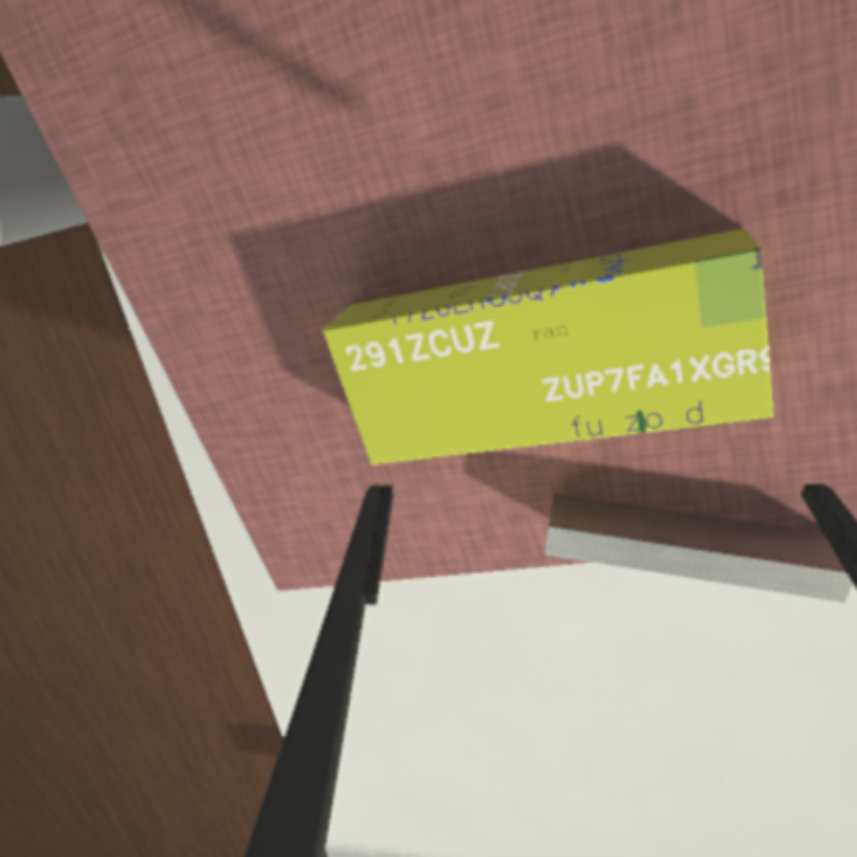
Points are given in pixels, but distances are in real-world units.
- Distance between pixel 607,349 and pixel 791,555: 0.118 metres
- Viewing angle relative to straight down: 33 deg
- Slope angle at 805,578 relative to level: 2 deg
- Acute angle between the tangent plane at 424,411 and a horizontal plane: 0 deg
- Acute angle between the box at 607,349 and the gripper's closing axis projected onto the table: 14 deg
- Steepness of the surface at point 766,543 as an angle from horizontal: 90 deg
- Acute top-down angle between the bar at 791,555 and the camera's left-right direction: 0 deg
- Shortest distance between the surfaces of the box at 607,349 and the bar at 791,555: 0.042 metres
